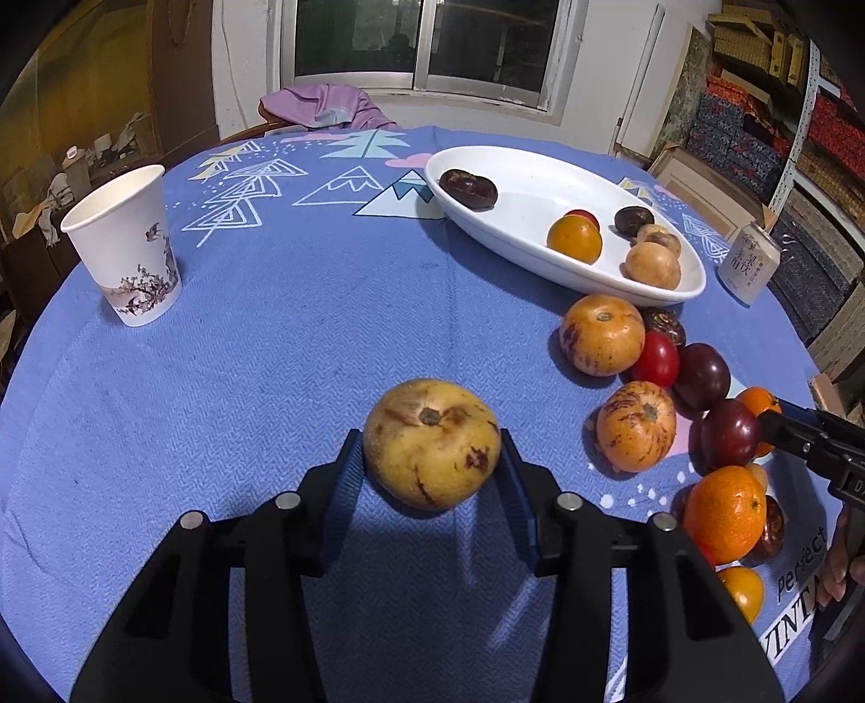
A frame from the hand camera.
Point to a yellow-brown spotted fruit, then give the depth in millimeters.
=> (432, 443), 92 millimeters
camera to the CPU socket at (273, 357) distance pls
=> I don't see any CPU socket in this image.
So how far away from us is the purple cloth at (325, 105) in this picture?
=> 740 millimeters or so.
